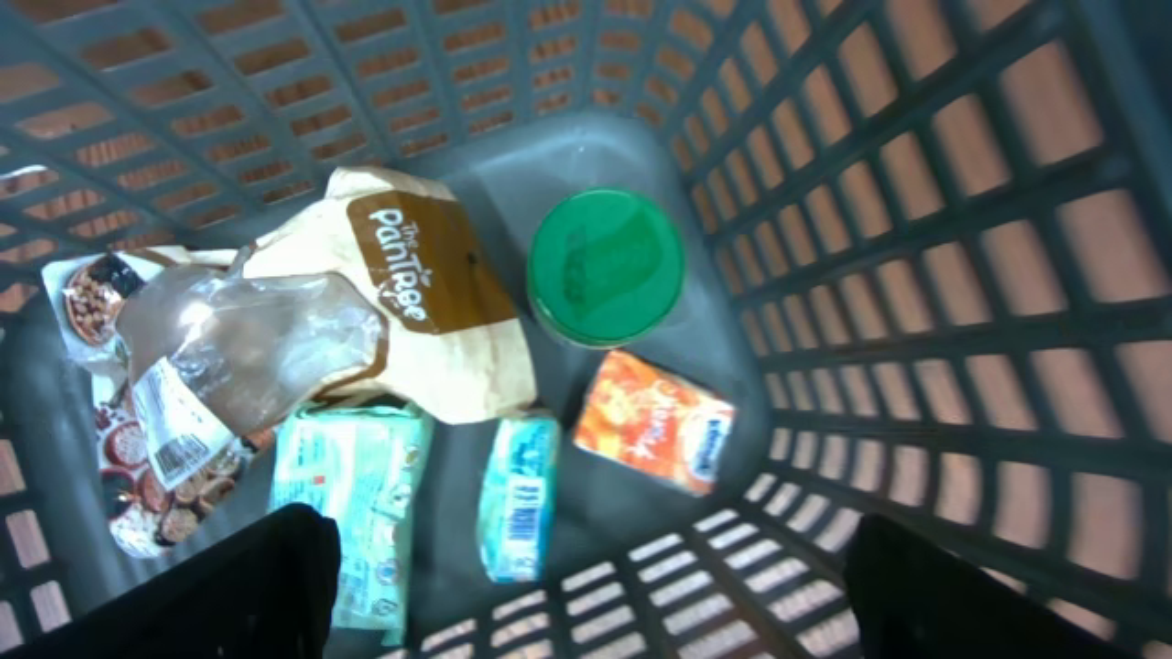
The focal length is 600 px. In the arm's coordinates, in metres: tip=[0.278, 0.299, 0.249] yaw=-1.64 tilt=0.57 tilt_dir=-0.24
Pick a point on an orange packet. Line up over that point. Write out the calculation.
Orange packet: pixel (652, 423)
Going straight down, the gripper lands at: (544, 444)
Gap right in the picture ≈ 0.054 m
Gap up in the picture ≈ 0.008 m
Picture right, in the arm's axes = (cos(yaw), sin(yaw)) = (cos(-1.64), sin(-1.64)) = (-0.069, -0.998)
Picture up, in the arm's axes = (-sin(yaw), cos(yaw)) = (0.998, -0.069)
Move = gap right × picture right + gap up × picture up = 0.054 × (-0.069, -0.998) + 0.008 × (0.998, -0.069) = (0.004, -0.054) m
Goal = tip + move = (0.278, 0.299) + (0.004, -0.054) = (0.282, 0.245) m
Distance to move = √(0.004² + (-0.054)²) = 0.054 m
Lined up to begin with (within 0.02 m)? 0.054 ≥ 0.02, so no
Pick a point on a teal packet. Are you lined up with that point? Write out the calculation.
Teal packet: pixel (519, 491)
Going straight down, the gripper lands at: (544, 444)
Gap right in the picture ≈ -0.012 m
Gap up in the picture ≈ -0.022 m
Picture right, in the arm's axes = (cos(yaw), sin(yaw)) = (cos(-1.64), sin(-1.64)) = (-0.069, -0.998)
Picture up, in the arm's axes = (-sin(yaw), cos(yaw)) = (0.998, -0.069)
Move = gap right × picture right + gap up × picture up = -0.012 × (-0.069, -0.998) + (-0.022) × (0.998, -0.069) = (-0.021, 0.013) m
Goal = tip + move = (0.278, 0.299) + (-0.021, 0.013) = (0.257, 0.312) m
Distance to move = √((-0.021)² + 0.013²) = 0.025 m
Lined up (within 0.02 m)? 0.025 ≥ 0.02, so no
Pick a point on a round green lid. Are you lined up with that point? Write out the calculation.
Round green lid: pixel (608, 249)
Going straight down, the gripper lands at: (544, 444)
Gap right in the picture ≈ 0.023 m
Gap up in the picture ≈ 0.082 m
Picture right, in the arm's axes = (cos(yaw), sin(yaw)) = (cos(-1.64), sin(-1.64)) = (-0.069, -0.998)
Picture up, in the arm's axes = (-sin(yaw), cos(yaw)) = (0.998, -0.069)
Move = gap right × picture right + gap up × picture up = 0.023 × (-0.069, -0.998) + 0.082 × (0.998, -0.069) = (0.080, -0.029) m
Goal = tip + move = (0.278, 0.299) + (0.080, -0.029) = (0.358, 0.270) m
Distance to move = √(0.080² + (-0.029)²) = 0.085 m
Lined up (within 0.02 m)? 0.085 ≥ 0.02, so no
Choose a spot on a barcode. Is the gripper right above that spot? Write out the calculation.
Barcode: pixel (180, 454)
Going straight down, the gripper lands at: (544, 444)
Gap right in the picture ≈ -0.159 m
Gap up in the picture ≈ -0.005 m
Picture right, in the arm's axes = (cos(yaw), sin(yaw)) = (cos(-1.64), sin(-1.64)) = (-0.069, -0.998)
Picture up, in the arm's axes = (-sin(yaw), cos(yaw)) = (0.998, -0.069)
Move = gap right × picture right + gap up × picture up = -0.159 × (-0.069, -0.998) + (-0.005) × (0.998, -0.069) = (0.006, 0.159) m
Goal = tip + move = (0.278, 0.299) + (0.006, 0.159) = (0.284, 0.458) m
Distance to move = √(0.006² + 0.159²) = 0.159 m
Lined up (within 0.02 m)? 0.159 ≥ 0.02, so no
